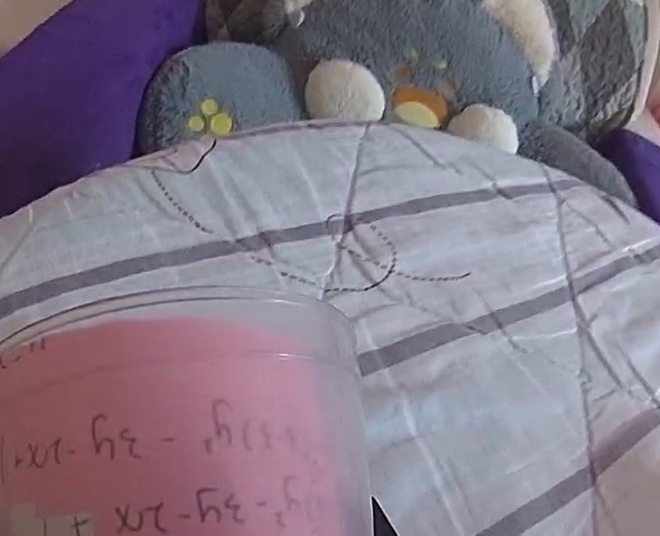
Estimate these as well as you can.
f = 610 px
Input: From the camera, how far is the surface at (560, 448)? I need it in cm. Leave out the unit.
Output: 20.2
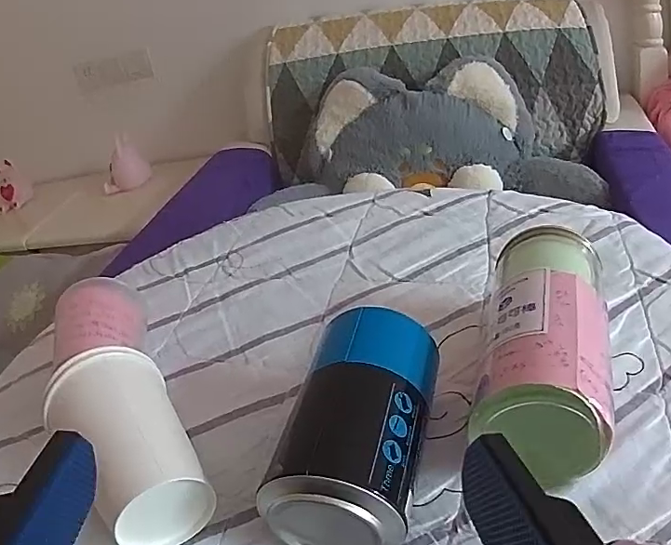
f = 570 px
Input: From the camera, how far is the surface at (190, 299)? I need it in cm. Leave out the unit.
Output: 44.4
